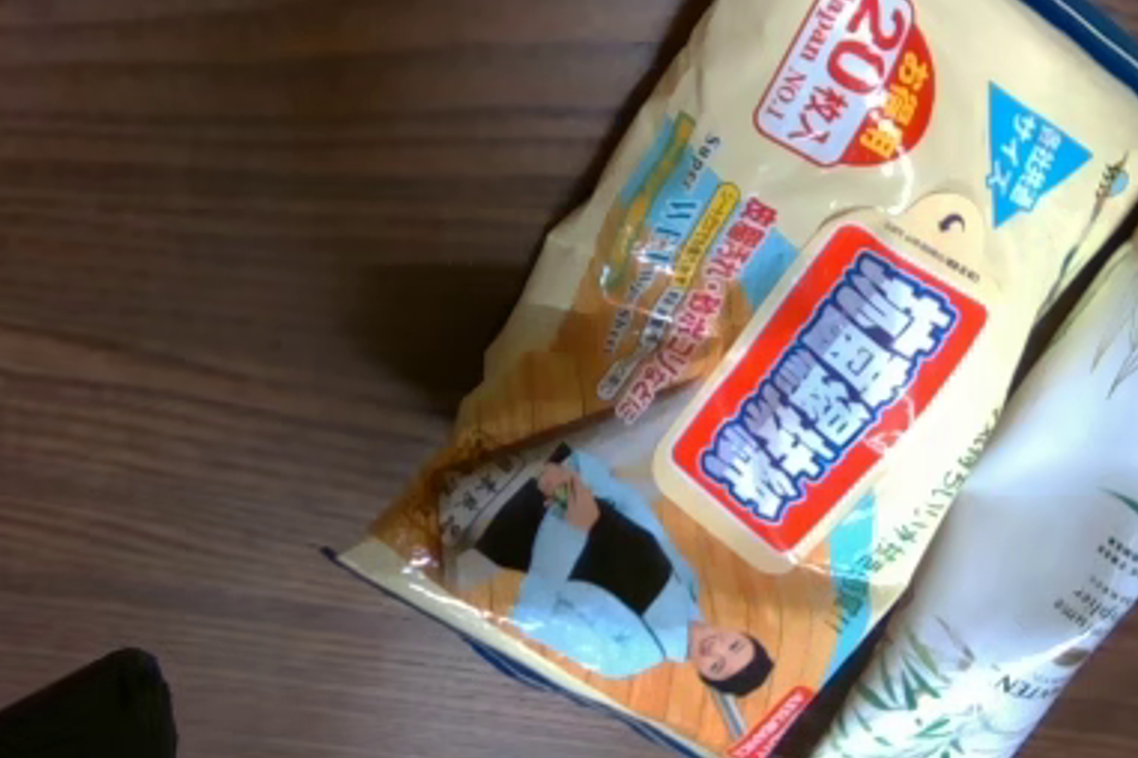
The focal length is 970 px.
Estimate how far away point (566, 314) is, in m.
0.240
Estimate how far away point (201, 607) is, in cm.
27.7
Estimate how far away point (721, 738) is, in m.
0.248
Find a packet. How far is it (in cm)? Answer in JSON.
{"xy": [906, 129], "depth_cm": 20.5}
